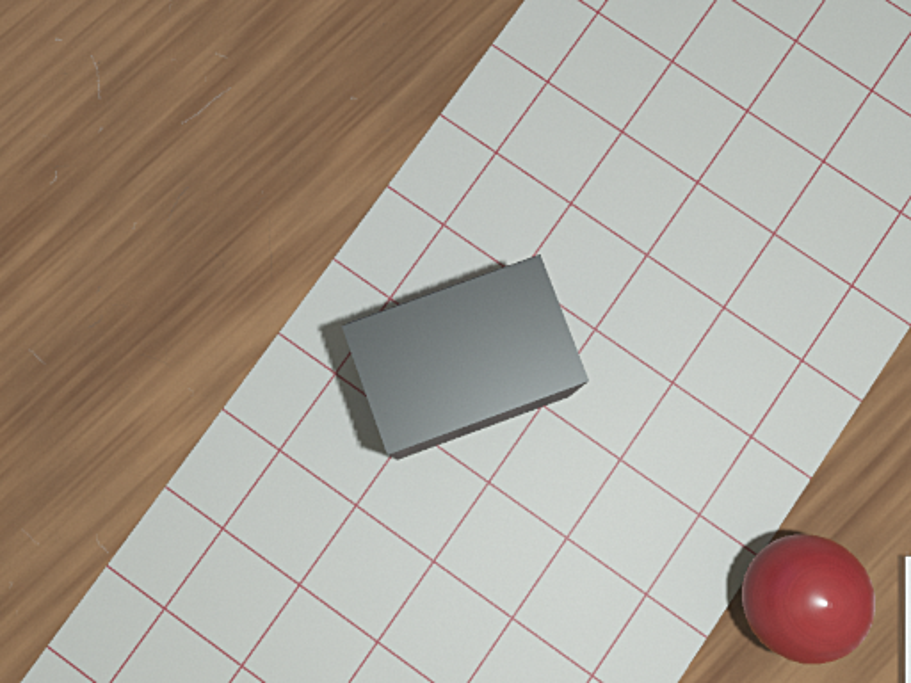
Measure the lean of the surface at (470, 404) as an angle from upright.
approx. 90°
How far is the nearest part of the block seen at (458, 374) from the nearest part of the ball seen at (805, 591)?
approx. 0.11 metres
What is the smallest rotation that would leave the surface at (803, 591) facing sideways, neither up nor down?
approx. 66°
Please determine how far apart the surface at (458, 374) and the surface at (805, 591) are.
approx. 0.17 metres
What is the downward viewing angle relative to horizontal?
approx. 82°
